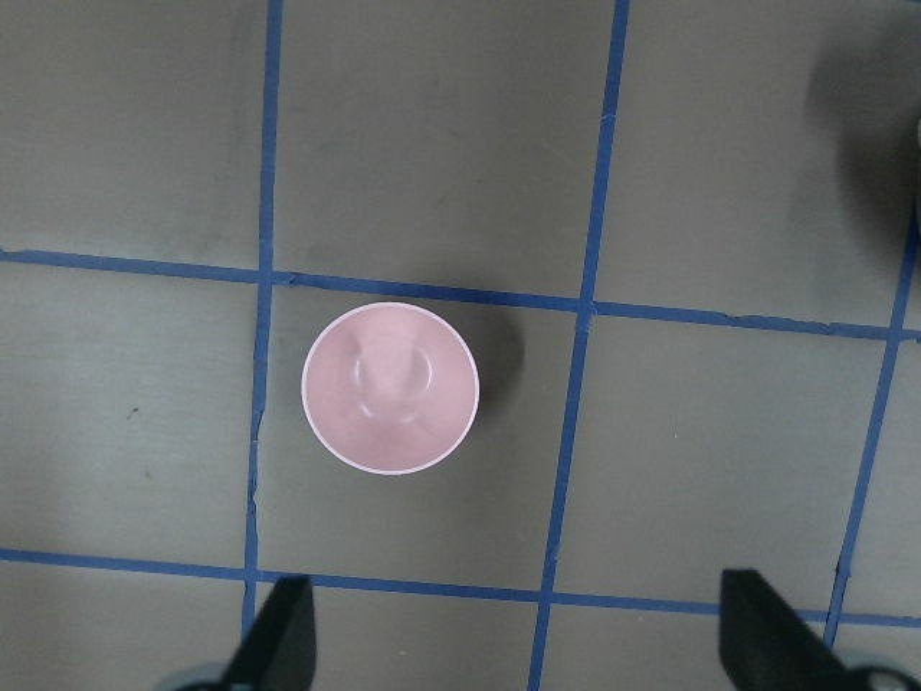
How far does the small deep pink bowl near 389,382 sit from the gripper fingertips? ~352 millimetres
